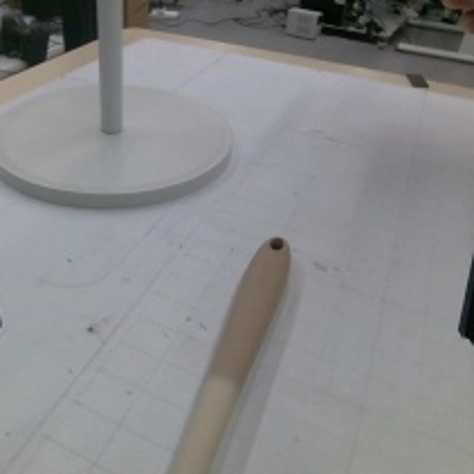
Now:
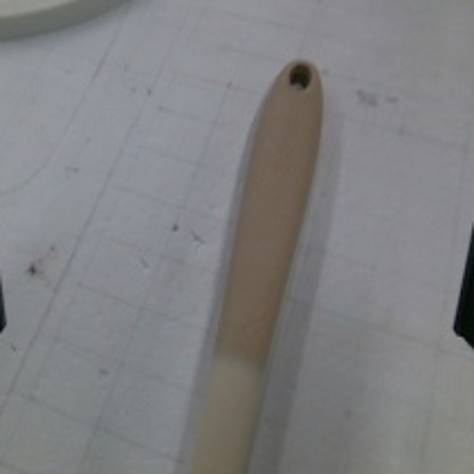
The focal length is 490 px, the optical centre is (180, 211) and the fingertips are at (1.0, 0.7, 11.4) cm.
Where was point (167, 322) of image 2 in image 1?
[177, 370]
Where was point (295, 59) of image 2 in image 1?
[274, 236]
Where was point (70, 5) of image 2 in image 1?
[139, 194]
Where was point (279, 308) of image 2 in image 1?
[253, 361]
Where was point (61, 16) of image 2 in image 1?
[132, 199]
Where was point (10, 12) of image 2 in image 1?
[101, 191]
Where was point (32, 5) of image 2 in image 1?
[115, 190]
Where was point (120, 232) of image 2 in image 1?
[152, 316]
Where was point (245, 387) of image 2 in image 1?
[227, 396]
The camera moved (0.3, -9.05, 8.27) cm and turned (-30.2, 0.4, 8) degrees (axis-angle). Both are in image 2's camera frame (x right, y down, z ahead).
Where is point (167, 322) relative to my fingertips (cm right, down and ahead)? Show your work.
Same point in image 1: (177, 370)
Lens distortion: small
Without the rotation = (177, 370) rotated by (30.2, -0.4, -8) degrees = (177, 105)
Disparity in y = 105 - 322 = -217 px
Pixels from centre = 105 - 211 = -106 px
Depth = (focal length · move down - pixels from centre · move ahead) / disparity = (490 · (-9.05) - (-106) · 8.27) / (-217) = (-4434.5 - (-876.62)) / (-217) = -3557.88 / (-217) = 16.4 cm
Right of the camera = (x - centre x) · depth / focal length = (167 - 180) · 16.4 / 490 = -0.4 cm
Down from the camera = (y - centre y) · depth / focal length = (322 - 211) · 16.4 / 490 = 3.7 cm
From the fingertips = (right, down, depth) - fingertips = (-0.4, 3.7, 16.4) - (1.0, 0.7, 11.4) = (-1.4, 3.0, 5.0) cm
Between the fingers? no
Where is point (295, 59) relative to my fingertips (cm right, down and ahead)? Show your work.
Same point in image 1: (274, 236)
Lens distortion: small
Without the rotation = (274, 236) rotated by (30.2, -0.4, -8) degrees = (265, -57)
Disparity in y = -57 - 59 = -116 px
Pixels from centre = -57 - 211 = -268 px
Depth = (focal length · move down - pixels from centre · move ahead) / disparity = (490 · (-9.05) - (-268) · 8.27) / (-116) = (-4434.5 - (-2216.36)) / (-116) = -2218.14 / (-116) = 19.1 cm
Right of the camera = (x - centre x) · depth / focal length = (295 - 180) · 19.1 / 490 = 4.5 cm
Down from the camera = (y - centre y) · depth / focal length = (59 - 211) · 19.1 / 490 = -5.9 cm
From the fingertips = (right, down, depth) - fingertips = (4.5, -5.9, 19.1) - (1.0, 0.7, 11.4) = (3.5, -6.6, 7.7) cm
Between the fingers? no
